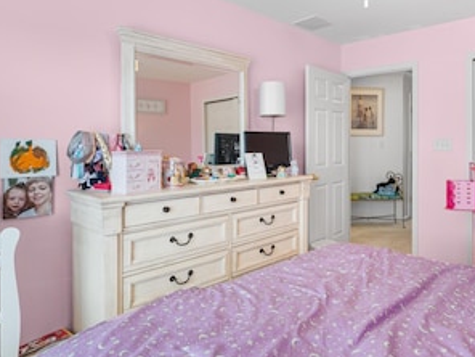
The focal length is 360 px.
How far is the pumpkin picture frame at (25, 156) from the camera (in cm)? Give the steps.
Endpoints: (0, 158), (57, 158)
True span ≈ 32.6 cm
Span in the image = 57 − 0 = 57 px
Depth = focal length × true span / span in the image = 360 × 32.6 / 57 = 205.9 cm
